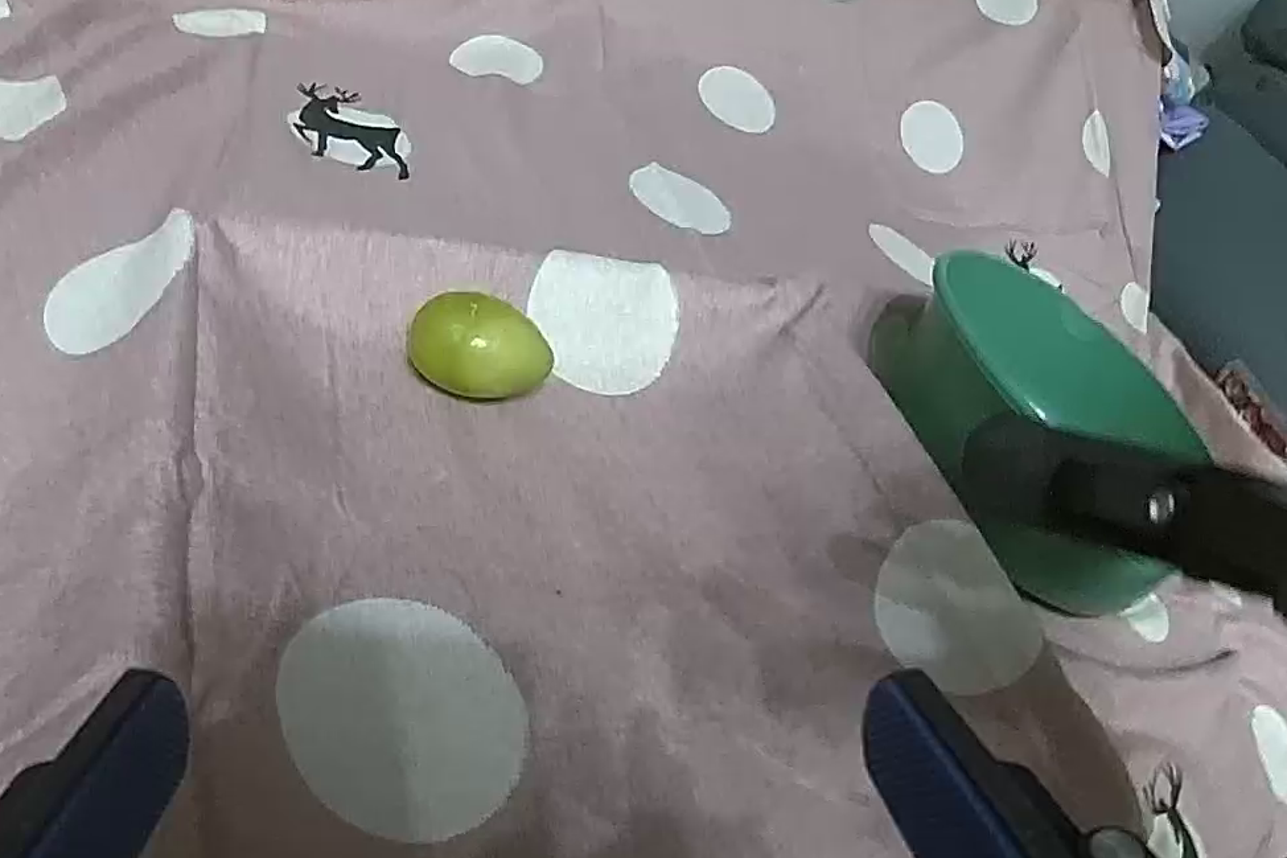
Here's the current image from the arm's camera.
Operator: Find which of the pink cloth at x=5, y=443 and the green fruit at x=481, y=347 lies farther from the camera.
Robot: That would be the green fruit.
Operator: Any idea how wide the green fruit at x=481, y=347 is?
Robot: Just about 50 mm.
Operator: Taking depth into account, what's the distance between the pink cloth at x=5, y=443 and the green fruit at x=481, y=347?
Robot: It comes to 159 mm.
